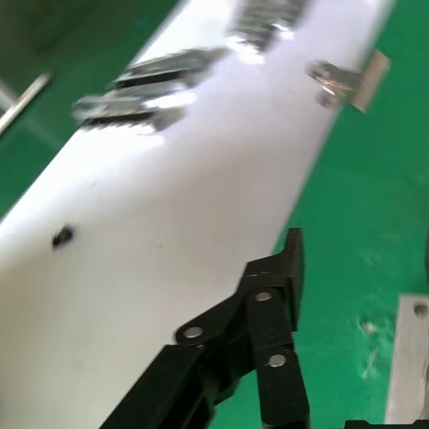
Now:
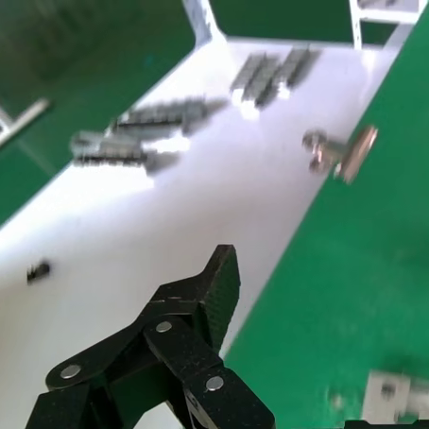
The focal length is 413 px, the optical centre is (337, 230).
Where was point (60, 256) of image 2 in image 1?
[81, 220]
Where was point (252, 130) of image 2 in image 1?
[256, 76]
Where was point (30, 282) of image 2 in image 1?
[55, 248]
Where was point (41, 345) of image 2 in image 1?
[75, 305]
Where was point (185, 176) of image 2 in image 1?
[193, 129]
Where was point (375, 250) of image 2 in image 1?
[395, 179]
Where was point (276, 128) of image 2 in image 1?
[280, 71]
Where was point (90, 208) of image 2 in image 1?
[103, 170]
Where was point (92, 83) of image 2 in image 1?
[87, 53]
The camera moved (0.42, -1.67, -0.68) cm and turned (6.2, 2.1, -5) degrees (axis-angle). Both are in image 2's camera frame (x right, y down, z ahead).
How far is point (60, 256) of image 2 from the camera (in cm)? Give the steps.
In image 1: (81, 220)
Lens distortion: small
With the camera's turn undone = (81, 220) rotated by (-6.2, -2.1, 5) degrees = (59, 241)
Shift in y = 241 - 256 = -15 px
Pixels from centre = 241 - 230 = 11 px
Depth = (focal length * move down - pixels from centre * move ahead) / shift = (413 * (-1.67) - 11 * (-0.68)) / (-15) = (-689.71 - (-7.48)) / (-15) = -682.23 / (-15) = 45.5 cm
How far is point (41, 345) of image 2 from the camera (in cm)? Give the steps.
In image 1: (75, 305)
Lens distortion: small
With the camera's turn undone = (75, 305) rotated by (-6.2, -2.1, 5) degrees = (39, 329)
Shift in y = 329 - 345 = -16 px
Pixels from centre = 329 - 230 = 99 px
Depth = (focal length * move down - pixels from centre * move ahead) / shift = (413 * (-1.67) - 99 * (-0.68)) / (-16) = (-689.71 - (-67.32)) / (-16) = -622.39 / (-16) = 38.9 cm
